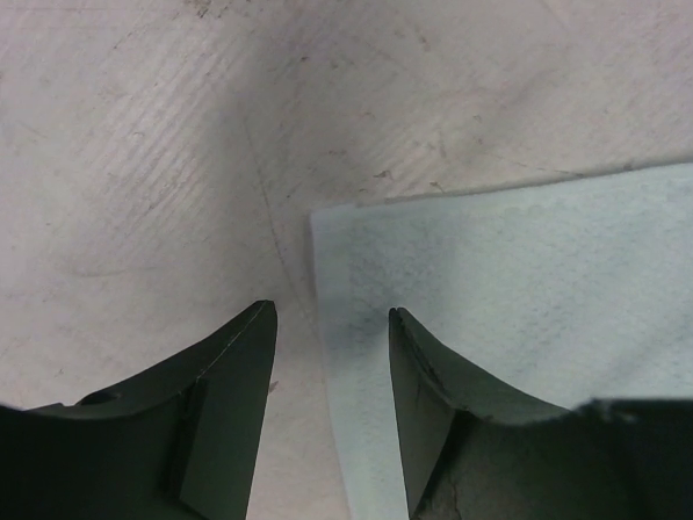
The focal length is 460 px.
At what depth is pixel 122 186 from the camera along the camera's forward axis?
0.133m

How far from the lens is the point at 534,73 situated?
5.22 inches

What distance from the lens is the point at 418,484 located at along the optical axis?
88 mm

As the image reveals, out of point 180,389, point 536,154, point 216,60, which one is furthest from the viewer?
point 536,154

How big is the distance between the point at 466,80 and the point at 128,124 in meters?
0.096

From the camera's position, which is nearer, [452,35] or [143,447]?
[143,447]

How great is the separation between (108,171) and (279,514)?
0.159 metres

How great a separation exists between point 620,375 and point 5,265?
0.750 feet

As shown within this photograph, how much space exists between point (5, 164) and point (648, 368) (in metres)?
0.240

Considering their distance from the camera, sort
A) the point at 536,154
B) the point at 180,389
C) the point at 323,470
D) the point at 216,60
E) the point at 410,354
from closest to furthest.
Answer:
1. the point at 180,389
2. the point at 410,354
3. the point at 216,60
4. the point at 536,154
5. the point at 323,470

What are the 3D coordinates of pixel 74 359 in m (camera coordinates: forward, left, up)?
(0.155, 0.093, -0.034)

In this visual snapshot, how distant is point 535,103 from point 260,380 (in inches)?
4.51

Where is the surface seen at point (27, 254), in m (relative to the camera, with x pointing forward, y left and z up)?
(0.138, 0.098, 0.002)

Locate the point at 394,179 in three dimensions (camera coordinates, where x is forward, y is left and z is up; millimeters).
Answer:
(141, -15, 25)

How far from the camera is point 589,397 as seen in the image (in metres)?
0.190

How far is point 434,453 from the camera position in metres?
0.072

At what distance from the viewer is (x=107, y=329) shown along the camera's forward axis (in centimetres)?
15.2

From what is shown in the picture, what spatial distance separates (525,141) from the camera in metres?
0.141

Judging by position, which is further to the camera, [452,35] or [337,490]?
[337,490]

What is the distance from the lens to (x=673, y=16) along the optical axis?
0.130 metres

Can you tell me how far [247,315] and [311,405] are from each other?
63 mm

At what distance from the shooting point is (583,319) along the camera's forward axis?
17.3 centimetres

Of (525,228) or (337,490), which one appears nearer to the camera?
(525,228)
